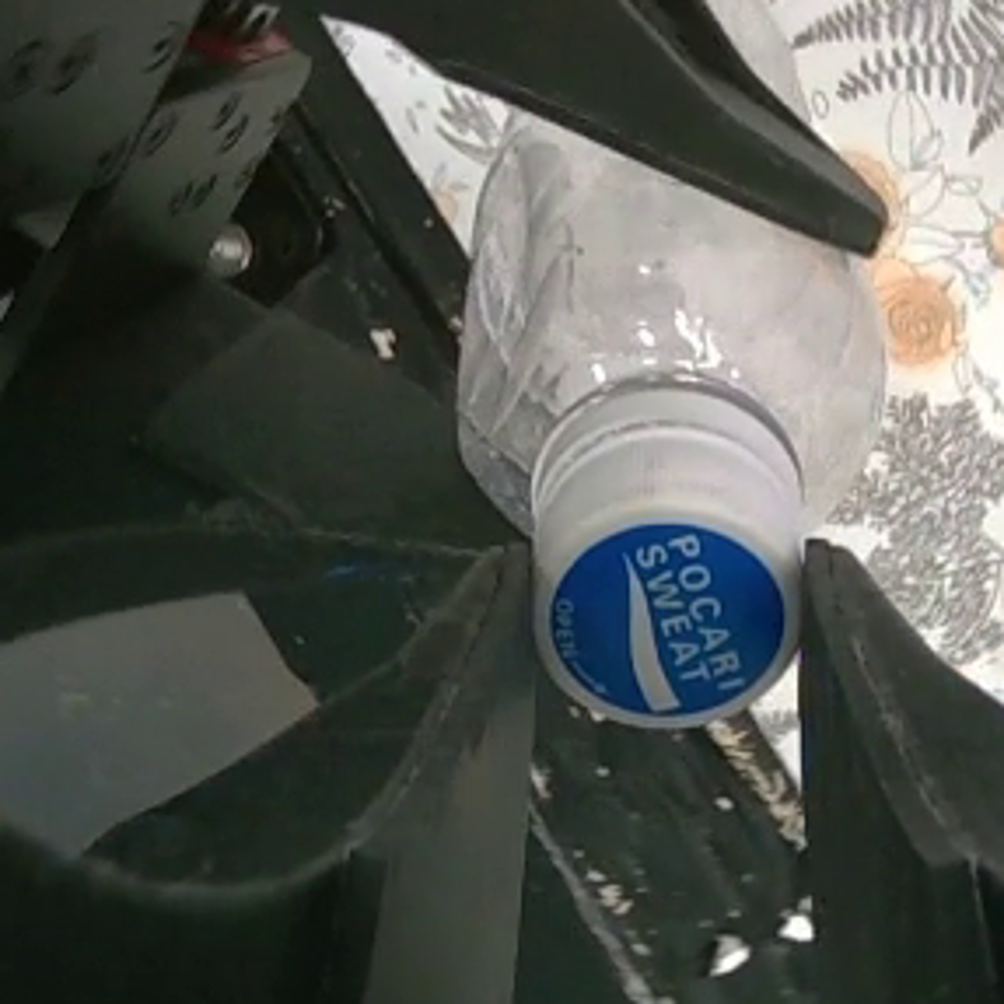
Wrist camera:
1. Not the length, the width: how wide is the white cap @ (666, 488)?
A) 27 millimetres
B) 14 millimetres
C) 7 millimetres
A
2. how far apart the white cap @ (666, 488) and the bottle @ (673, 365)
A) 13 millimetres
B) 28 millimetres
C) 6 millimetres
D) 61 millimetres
B
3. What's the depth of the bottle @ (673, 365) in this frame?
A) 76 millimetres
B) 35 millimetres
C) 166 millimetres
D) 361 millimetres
C
